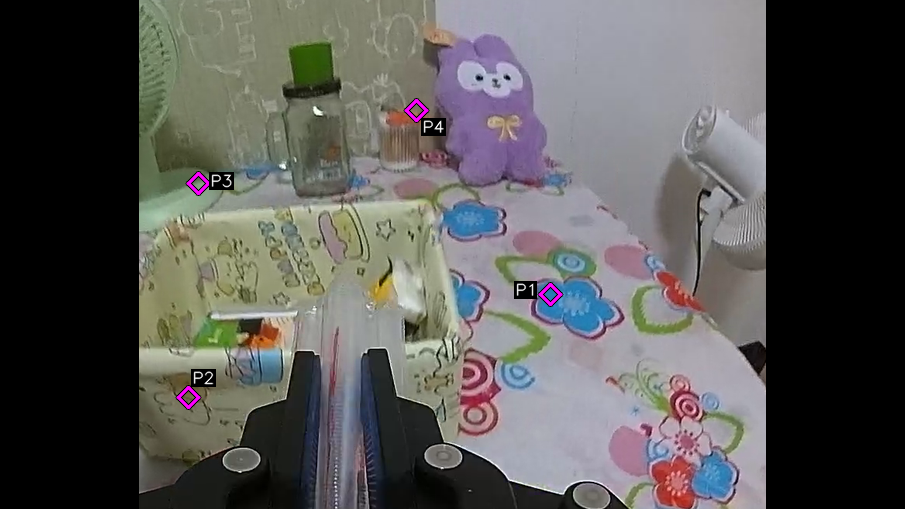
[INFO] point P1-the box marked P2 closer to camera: The box marked P2.
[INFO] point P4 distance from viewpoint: 27.0 in.
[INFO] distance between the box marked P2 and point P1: 11.7 in.
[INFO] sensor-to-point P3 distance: 22.0 in.
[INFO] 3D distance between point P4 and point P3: 13.0 in.
